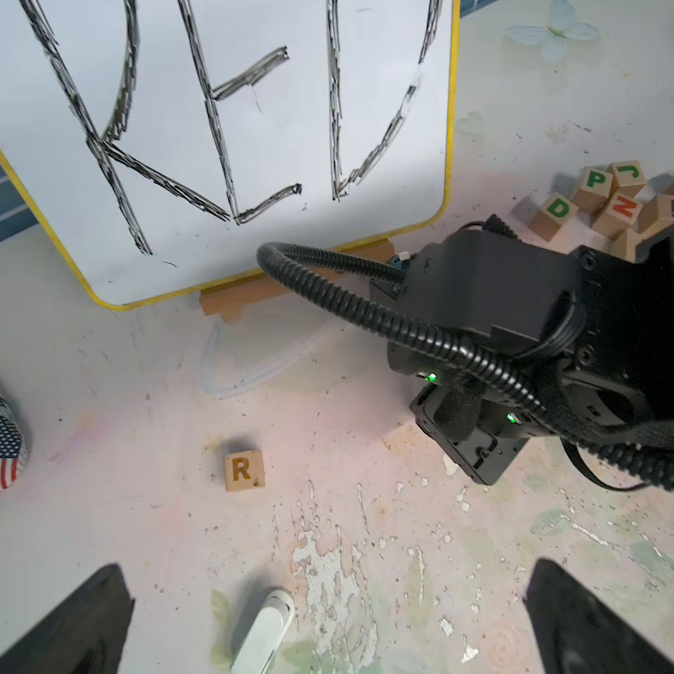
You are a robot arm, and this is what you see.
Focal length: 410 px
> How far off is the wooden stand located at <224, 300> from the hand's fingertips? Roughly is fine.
32cm
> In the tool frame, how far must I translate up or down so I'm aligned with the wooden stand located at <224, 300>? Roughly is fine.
6cm down
